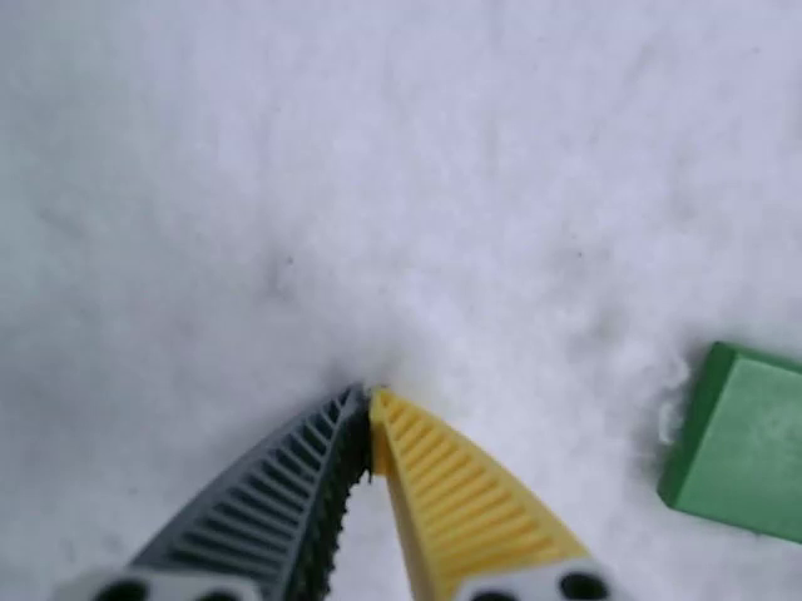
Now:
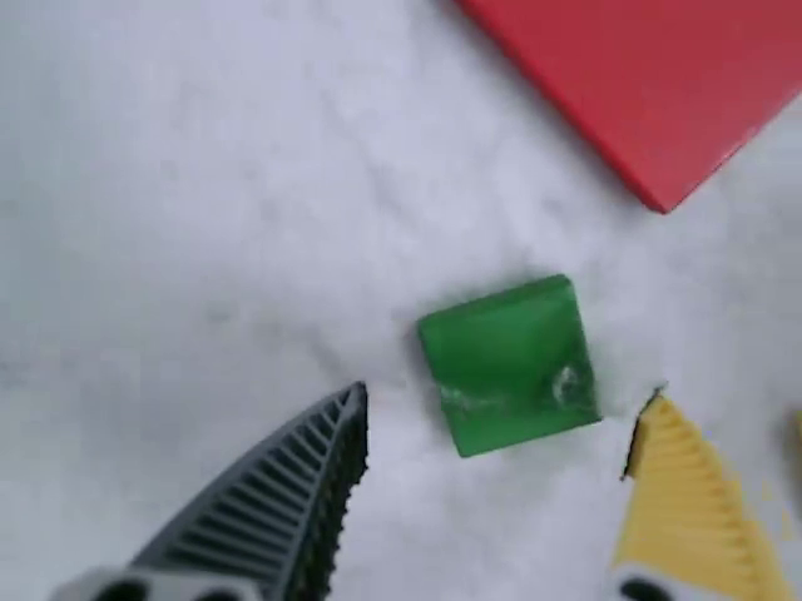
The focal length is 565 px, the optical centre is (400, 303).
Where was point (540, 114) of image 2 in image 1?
out of view
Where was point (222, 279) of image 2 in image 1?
[577, 256]
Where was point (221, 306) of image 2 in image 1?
[561, 285]
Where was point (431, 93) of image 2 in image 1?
out of view
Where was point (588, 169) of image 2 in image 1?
out of view
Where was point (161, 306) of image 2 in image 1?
[495, 263]
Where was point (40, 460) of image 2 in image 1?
[267, 393]
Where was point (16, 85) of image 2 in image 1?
out of view
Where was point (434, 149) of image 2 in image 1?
out of view
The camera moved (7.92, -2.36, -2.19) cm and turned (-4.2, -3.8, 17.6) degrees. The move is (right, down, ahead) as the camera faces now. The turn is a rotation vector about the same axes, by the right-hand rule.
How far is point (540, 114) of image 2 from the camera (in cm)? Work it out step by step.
Same point in image 1: out of view, so can't triangulate
Estimated depth ≈ 12.1 cm
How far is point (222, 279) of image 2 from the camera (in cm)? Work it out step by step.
Same point in image 1: (577, 256)
Lens distortion: small
Without the rotation = (577, 256) rotated by (4.2, 3.8, -17.6) degrees = (591, 154)
Shift in x = 591 − 222 = 369 px
Pixels from centre = 591 − 400 = 191 px
Depth = (focal length × move right − pixels from centre × move ahead) ÷ shift = (565 × 7.92 − 191 × (-2.19)) ÷ 369 = (4474.8 − (-418.29)) ÷ 369 = 4893.09 ÷ 369 = 13.3 cm
